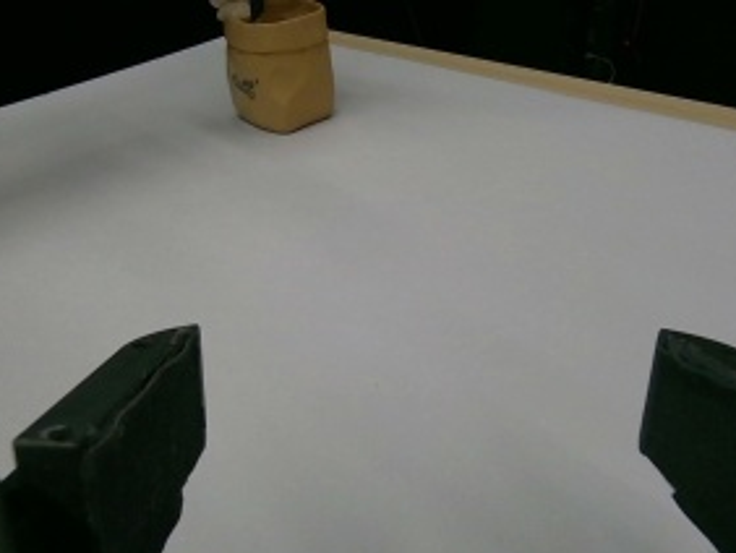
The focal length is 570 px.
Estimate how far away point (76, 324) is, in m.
0.273
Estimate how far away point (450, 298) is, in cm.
26.2
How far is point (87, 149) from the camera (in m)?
0.434
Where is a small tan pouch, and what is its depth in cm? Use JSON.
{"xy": [277, 45], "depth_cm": 38.3}
